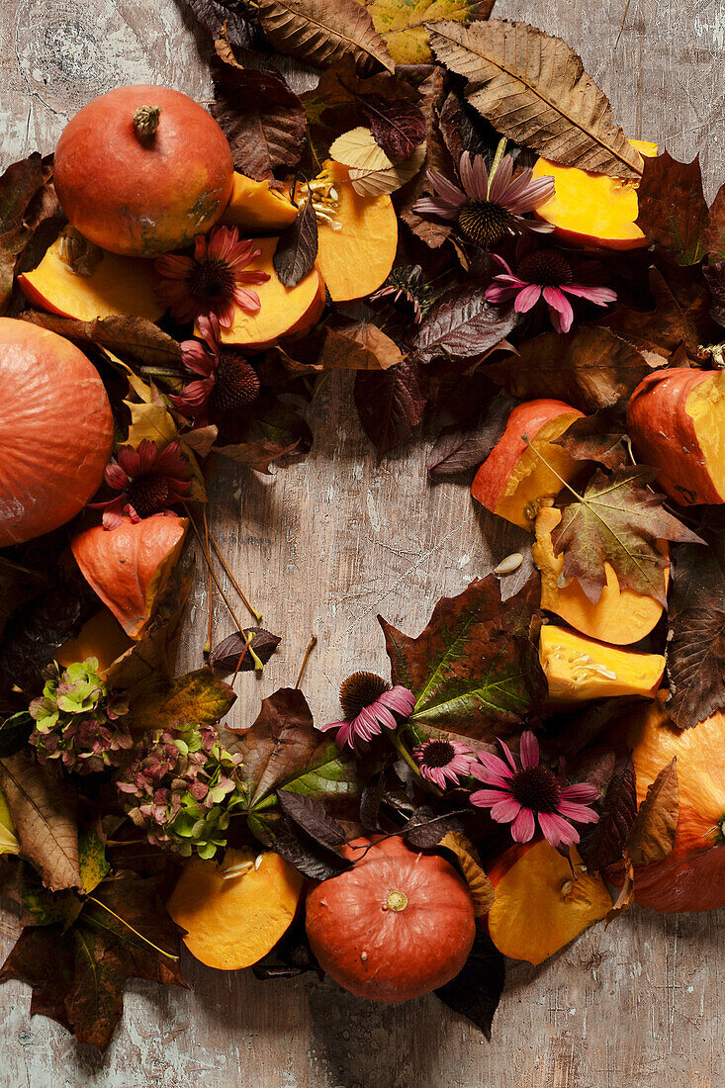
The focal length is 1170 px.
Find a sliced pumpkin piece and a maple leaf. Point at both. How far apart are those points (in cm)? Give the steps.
Sliced pumpkin piece: pixel (93, 287), depth ~ 90.5 cm
Maple leaf: pixel (474, 660), depth ~ 92.6 cm
Difference across the image ~ 41.5 cm
Depth difference = 92.6 - 90.5 = 2.1 cm
Straight-line distance = sqrt(difference across the image**2 + depth difference**2) = sqrt(41.5**2 + 2.1**2) = 41.6 cm
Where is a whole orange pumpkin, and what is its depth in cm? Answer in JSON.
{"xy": [143, 170], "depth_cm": 85.0}
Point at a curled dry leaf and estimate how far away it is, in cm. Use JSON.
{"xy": [537, 93], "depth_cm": 92.6}
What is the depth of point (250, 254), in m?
0.908
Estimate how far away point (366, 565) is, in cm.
96.6
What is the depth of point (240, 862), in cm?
91.6
